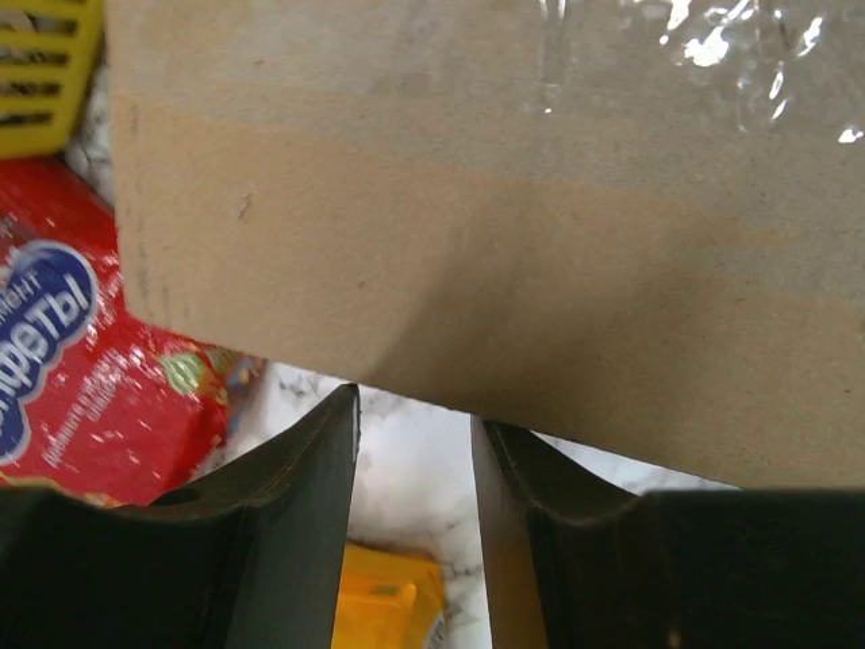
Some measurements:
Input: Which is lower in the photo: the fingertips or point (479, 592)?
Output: Point (479, 592)
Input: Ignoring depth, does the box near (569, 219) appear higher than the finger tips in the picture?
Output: Yep
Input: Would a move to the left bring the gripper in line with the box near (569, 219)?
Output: Nope
